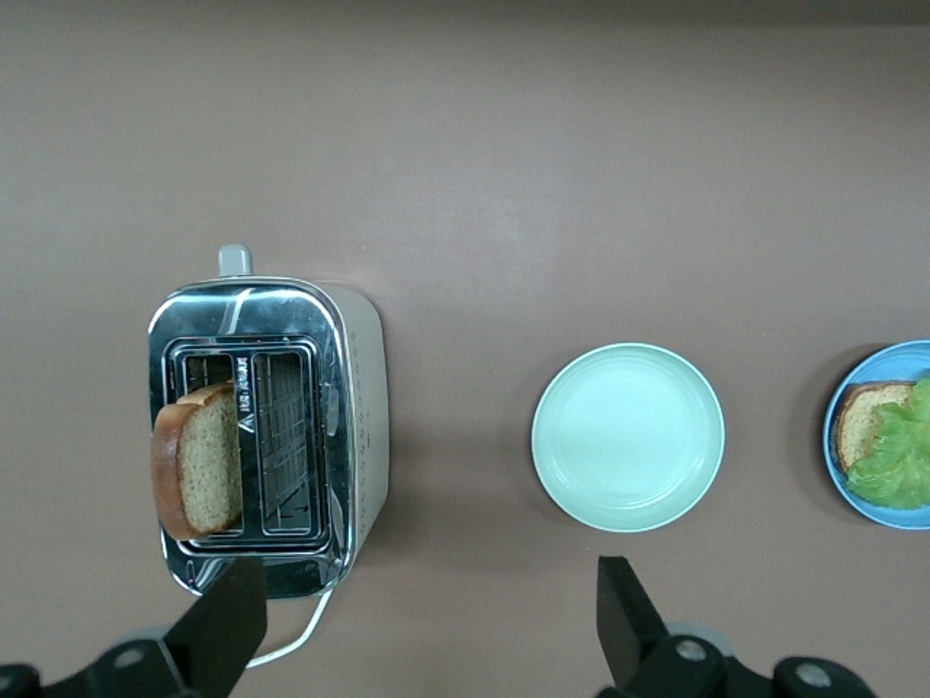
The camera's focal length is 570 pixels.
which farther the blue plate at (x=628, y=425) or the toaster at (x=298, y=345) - The blue plate
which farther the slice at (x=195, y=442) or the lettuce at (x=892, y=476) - The lettuce
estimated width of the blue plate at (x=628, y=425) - 19.6cm
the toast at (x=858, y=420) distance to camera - 57.5cm
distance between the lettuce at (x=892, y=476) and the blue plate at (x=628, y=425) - 27.2cm
